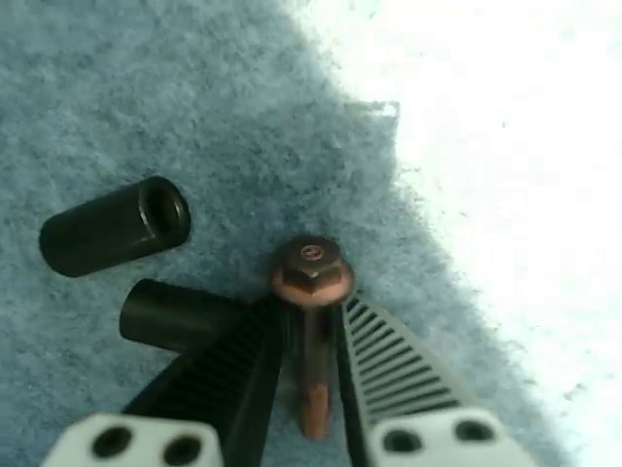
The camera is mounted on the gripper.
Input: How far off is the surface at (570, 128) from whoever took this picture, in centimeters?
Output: It's about 9.0 centimeters away.
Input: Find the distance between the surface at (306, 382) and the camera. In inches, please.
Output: Its depth is about 4.9 inches.
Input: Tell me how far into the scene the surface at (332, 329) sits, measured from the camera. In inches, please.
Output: Maybe 4.5 inches.
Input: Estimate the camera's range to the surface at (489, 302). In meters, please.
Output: Approximately 0.111 meters.
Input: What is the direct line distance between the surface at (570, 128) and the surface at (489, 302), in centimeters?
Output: Approximately 4.5 centimeters.
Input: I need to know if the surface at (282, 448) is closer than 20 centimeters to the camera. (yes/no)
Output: Yes.
